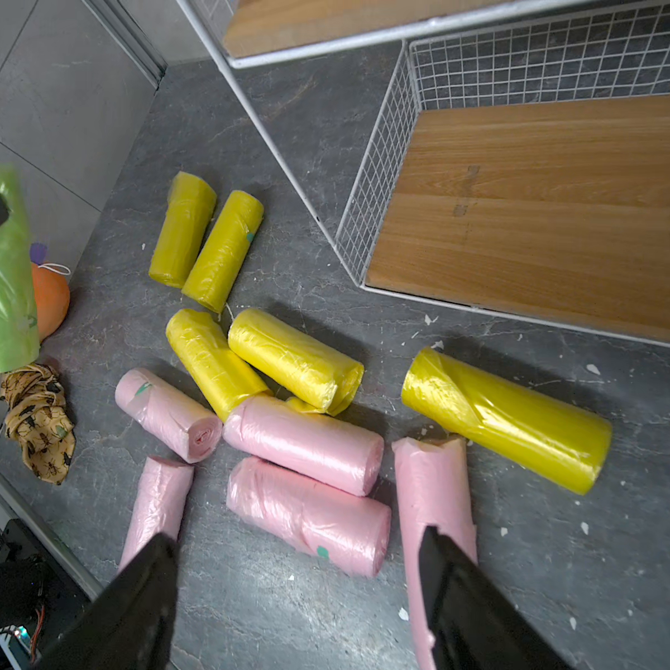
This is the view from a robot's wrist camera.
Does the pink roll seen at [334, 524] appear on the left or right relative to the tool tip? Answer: Right.
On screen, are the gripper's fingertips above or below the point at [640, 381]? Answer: Below.
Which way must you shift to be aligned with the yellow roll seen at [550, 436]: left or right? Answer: Right.
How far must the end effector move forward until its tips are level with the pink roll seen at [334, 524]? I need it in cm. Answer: 13.4 cm.
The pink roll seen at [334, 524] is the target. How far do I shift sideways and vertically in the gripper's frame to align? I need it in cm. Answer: 2.0 cm right, then 16.1 cm down.
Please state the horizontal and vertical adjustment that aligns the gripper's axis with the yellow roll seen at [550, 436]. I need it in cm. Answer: 15.7 cm right, then 7.5 cm down.
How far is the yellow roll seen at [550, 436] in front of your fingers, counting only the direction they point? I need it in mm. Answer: 129 mm.
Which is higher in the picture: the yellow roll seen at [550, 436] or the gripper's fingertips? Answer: The yellow roll seen at [550, 436].
